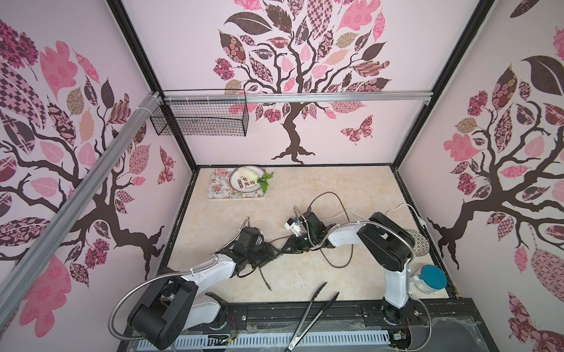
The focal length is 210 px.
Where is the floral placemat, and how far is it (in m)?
(219, 187), 1.133 m
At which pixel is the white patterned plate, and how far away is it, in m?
(244, 179), 1.162 m
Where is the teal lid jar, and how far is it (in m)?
(431, 279), 0.770 m
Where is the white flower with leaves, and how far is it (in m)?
(250, 172), 1.126 m
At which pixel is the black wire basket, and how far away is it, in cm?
(200, 109), 94.9 cm
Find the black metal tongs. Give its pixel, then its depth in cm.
(307, 327), 71.8 cm
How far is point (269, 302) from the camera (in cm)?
80.0
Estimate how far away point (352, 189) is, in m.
1.132
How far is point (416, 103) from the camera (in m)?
1.016
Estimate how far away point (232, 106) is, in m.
0.945
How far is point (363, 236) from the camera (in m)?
0.533
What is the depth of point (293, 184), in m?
1.155
